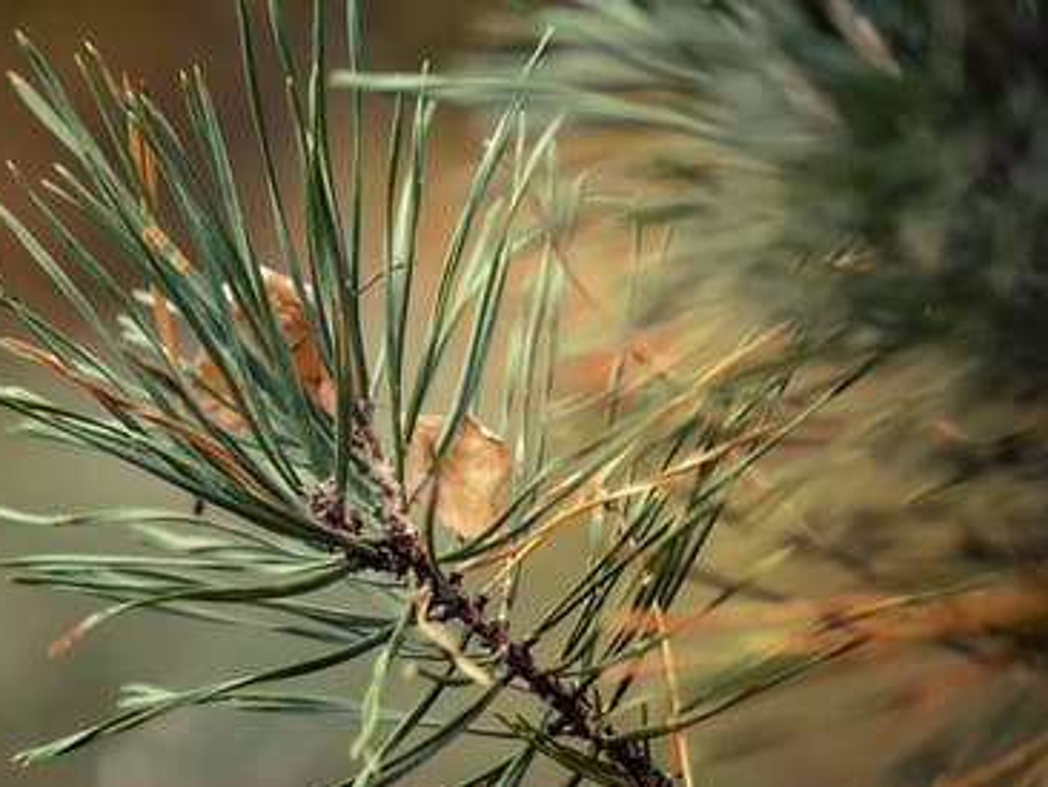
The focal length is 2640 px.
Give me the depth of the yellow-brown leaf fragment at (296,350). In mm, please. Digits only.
291
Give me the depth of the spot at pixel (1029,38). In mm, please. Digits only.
237
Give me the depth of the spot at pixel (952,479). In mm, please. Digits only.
258
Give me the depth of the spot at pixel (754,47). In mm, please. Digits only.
248
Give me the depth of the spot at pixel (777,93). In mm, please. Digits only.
252
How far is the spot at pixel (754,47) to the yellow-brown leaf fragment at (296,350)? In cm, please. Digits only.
6.6
